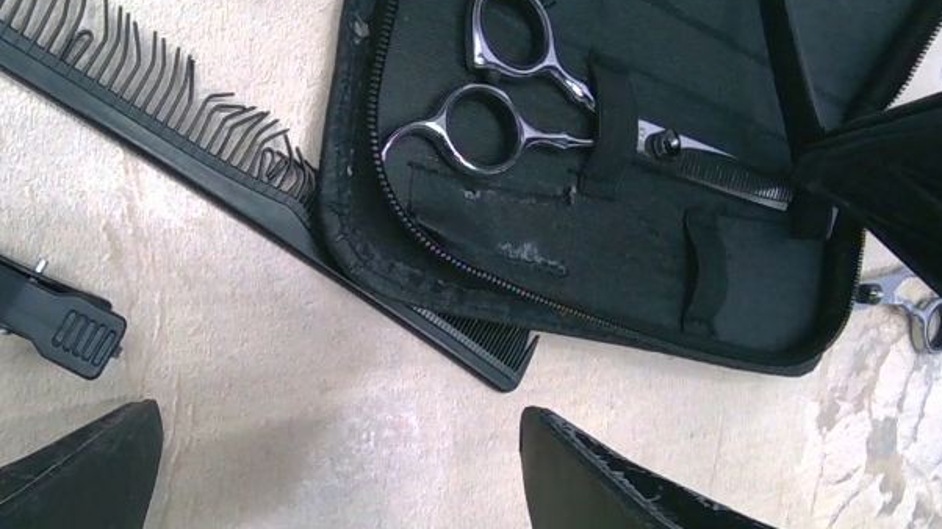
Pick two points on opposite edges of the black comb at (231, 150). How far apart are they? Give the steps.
True size ≈ 2.3 cm
Edge pixels: (204, 193), (257, 110)
Size in pixels = √((257 - 204)² + (193 - 110)²) = 98 px
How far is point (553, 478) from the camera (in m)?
0.121
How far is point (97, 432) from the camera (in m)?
0.120
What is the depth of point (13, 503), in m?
0.088
